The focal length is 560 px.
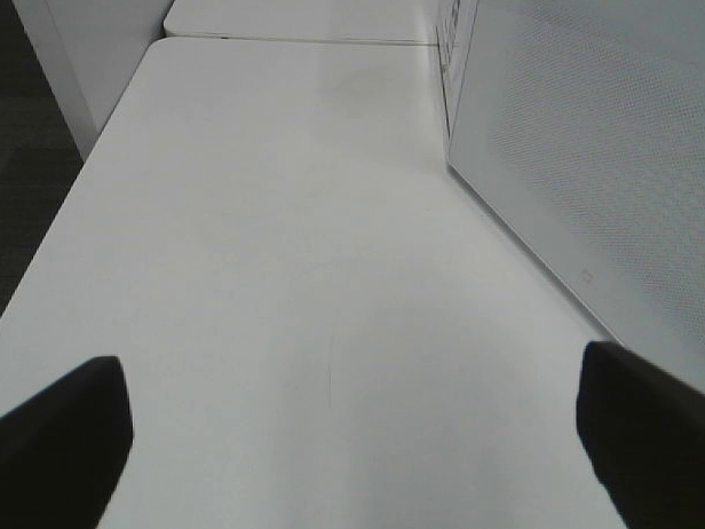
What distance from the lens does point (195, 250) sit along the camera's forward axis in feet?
1.536

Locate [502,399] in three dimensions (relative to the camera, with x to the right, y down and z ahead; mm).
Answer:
(101, 90, 386)

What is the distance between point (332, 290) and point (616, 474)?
13.38 inches

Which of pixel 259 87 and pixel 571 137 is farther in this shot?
pixel 259 87

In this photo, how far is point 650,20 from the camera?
0.293 metres

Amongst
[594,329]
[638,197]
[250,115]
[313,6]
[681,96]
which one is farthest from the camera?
[313,6]

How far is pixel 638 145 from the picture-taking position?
1.083 ft

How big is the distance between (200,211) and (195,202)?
0.014 meters

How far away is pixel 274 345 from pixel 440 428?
128 millimetres

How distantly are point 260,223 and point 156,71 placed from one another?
0.923 ft

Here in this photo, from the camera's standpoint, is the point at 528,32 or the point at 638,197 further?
the point at 528,32

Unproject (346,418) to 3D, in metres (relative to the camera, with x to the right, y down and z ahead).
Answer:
(-0.004, 0.100, 0.375)

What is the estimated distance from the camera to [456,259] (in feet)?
1.521

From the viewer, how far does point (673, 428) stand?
3.60 inches

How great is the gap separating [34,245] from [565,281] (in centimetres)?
133.0

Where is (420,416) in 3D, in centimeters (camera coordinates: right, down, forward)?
(4.4, 9.9, 37.6)

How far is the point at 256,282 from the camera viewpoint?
447mm

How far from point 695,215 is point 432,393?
19.1 centimetres

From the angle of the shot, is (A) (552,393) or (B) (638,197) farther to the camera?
(A) (552,393)

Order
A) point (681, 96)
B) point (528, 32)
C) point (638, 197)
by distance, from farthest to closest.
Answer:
point (528, 32) > point (638, 197) > point (681, 96)

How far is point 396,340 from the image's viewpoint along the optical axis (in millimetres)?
413

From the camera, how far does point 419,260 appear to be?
46.3 centimetres

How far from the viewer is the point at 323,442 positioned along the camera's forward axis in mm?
364
